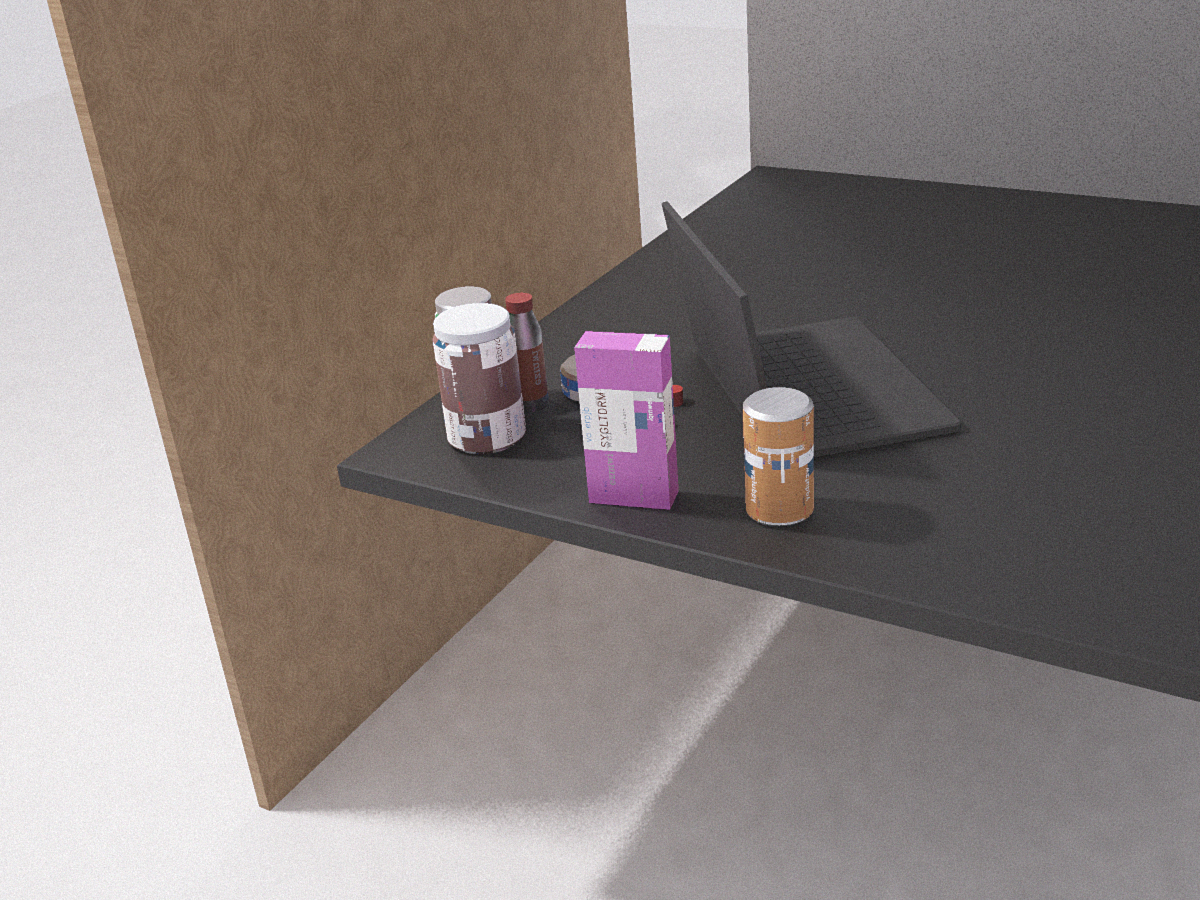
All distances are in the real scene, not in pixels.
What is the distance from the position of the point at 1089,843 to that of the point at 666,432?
0.86m

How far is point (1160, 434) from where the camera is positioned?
55.81 inches

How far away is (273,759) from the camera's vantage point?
6.180 feet

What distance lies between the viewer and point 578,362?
130.9 cm

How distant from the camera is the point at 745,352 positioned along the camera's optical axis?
1386 millimetres

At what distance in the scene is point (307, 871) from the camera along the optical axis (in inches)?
70.53

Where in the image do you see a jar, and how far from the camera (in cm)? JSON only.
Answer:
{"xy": [479, 378], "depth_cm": 144.4}

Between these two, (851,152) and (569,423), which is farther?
(851,152)

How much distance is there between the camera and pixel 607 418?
1330mm

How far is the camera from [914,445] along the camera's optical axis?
143.7cm

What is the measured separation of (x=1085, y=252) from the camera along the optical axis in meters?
1.87

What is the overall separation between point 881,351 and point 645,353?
1.453ft

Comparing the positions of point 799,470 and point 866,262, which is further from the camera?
point 866,262

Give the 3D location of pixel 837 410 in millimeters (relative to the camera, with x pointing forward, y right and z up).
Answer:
(1492, 260, 43)

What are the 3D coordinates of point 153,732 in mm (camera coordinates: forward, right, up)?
(2068, -677, -428)

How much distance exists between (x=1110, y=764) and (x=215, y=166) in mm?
1393

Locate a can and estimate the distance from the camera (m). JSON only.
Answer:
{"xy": [779, 456], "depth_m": 1.275}

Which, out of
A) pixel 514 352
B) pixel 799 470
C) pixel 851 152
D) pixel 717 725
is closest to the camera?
pixel 799 470

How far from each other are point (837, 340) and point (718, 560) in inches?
18.60
